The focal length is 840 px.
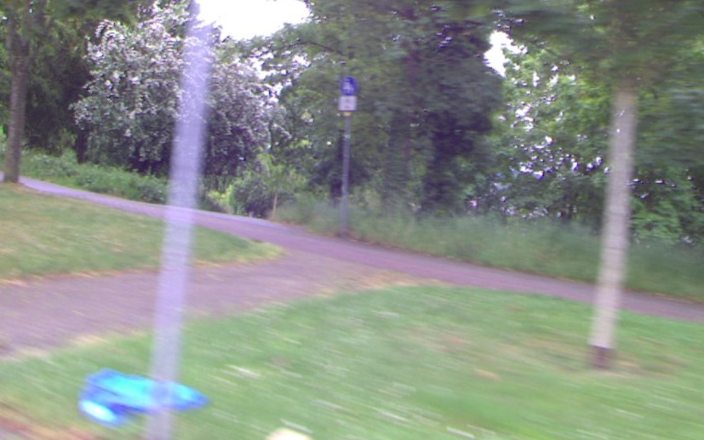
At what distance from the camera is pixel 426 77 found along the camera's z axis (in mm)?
17943

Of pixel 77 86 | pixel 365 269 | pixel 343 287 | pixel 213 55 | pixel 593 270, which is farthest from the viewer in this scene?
pixel 77 86

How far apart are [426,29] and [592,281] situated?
553cm

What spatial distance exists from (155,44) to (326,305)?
80.2 feet

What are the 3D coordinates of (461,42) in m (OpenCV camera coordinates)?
(2.59, -4.05, 19.68)

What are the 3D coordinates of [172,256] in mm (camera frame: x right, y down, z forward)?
(-2424, 470, 11340)

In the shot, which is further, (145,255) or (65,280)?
(145,255)

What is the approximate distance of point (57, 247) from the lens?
10.3m

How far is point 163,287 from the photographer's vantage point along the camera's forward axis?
9068mm

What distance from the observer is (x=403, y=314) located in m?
8.12

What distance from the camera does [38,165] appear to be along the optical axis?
27555 mm

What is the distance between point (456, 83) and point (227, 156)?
13.5 meters

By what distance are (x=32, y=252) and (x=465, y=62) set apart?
1077 cm

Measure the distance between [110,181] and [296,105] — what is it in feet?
24.8

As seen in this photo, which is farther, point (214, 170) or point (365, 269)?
point (214, 170)

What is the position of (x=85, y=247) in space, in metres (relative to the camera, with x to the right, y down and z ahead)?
(-3.40, 0.33, 10.68)

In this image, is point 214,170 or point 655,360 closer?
point 655,360

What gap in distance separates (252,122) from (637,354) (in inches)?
937

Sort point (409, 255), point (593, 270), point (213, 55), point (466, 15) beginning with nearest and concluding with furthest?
point (466, 15) < point (593, 270) < point (409, 255) < point (213, 55)

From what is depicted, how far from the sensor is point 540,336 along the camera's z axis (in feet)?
25.8

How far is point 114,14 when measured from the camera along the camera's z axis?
15.8 metres

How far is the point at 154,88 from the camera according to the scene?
98.2 ft

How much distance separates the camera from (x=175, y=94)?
90.6 ft
